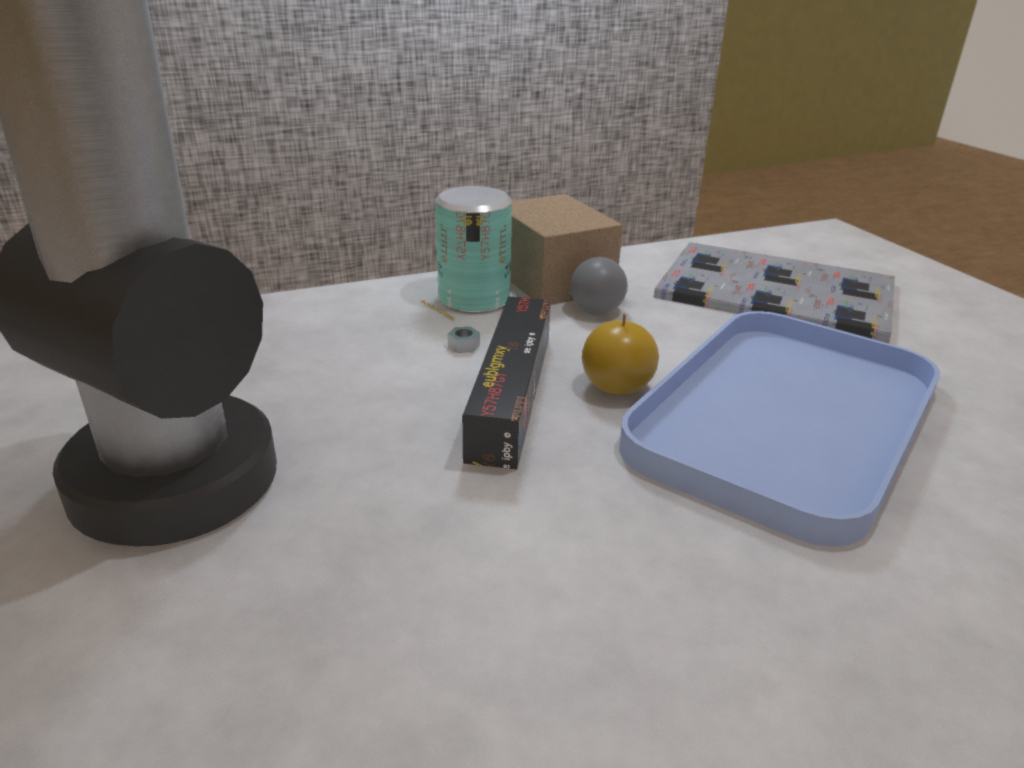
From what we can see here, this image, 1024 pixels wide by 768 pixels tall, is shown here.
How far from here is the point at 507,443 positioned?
1.735ft

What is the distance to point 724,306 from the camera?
77.5 cm

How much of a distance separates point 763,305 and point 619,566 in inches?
16.03

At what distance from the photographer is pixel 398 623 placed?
1.371 ft

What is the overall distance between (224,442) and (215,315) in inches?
4.01

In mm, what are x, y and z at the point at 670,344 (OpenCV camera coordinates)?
(149, -37, 712)

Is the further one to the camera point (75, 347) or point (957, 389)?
point (957, 389)

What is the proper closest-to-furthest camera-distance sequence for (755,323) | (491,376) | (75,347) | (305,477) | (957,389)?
(75,347), (305,477), (491,376), (957,389), (755,323)

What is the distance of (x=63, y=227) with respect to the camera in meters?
0.388

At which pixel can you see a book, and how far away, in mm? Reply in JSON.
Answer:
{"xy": [781, 289], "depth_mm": 802}

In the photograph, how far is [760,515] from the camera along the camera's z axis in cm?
49.3

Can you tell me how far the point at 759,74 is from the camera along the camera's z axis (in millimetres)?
4212

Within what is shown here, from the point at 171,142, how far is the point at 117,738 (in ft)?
1.001

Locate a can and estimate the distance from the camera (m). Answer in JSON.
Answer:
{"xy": [473, 248], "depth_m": 0.720}

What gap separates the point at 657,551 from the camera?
1.546 ft

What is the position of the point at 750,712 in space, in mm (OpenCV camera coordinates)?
(118, 162, 374)

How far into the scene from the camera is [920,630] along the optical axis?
1.383ft

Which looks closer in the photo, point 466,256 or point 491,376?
point 491,376

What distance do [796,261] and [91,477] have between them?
2.431ft
